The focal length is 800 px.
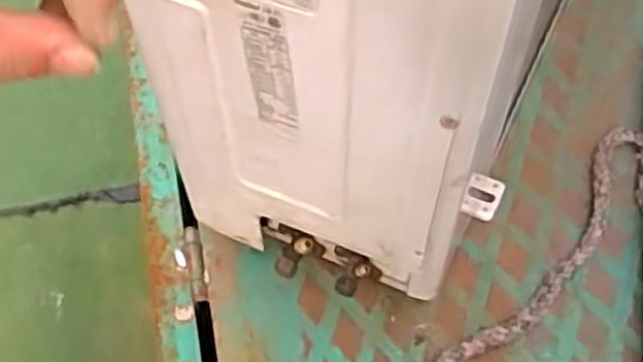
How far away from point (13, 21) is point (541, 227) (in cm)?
62.2

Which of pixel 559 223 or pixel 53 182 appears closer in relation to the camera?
pixel 559 223

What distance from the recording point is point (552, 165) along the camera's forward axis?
829 mm

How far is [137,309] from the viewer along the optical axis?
1.326 m

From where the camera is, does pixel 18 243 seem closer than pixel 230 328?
No

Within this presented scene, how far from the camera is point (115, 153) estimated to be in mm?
1636

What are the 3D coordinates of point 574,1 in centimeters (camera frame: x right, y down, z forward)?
(29.7, -21.0, 94.7)

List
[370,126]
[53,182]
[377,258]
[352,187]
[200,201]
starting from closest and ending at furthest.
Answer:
[370,126]
[352,187]
[377,258]
[200,201]
[53,182]

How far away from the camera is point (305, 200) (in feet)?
2.064

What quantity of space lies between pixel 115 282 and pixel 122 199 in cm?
18.2

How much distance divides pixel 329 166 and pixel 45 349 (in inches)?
36.66

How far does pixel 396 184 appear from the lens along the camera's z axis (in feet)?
1.803

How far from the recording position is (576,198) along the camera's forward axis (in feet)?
2.642

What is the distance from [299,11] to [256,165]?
0.627 ft

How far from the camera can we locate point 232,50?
50.4 cm

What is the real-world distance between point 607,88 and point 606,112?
0.117 feet

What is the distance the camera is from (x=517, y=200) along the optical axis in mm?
813

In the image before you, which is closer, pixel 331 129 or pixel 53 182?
pixel 331 129

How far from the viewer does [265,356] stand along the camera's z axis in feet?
2.460

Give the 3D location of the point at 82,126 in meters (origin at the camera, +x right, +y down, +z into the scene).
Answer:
(-0.496, -0.113, 1.668)

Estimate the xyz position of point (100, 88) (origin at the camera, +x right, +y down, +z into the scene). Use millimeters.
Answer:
(-463, -193, 1683)

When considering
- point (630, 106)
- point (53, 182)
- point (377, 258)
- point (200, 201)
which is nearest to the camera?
point (377, 258)

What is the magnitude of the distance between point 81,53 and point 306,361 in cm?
51.9
